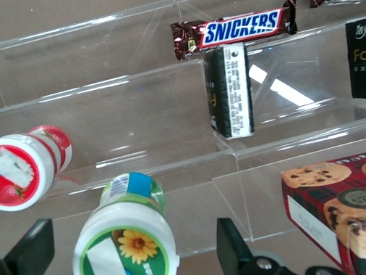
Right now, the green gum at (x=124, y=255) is 0.020 m from the gripper tips.
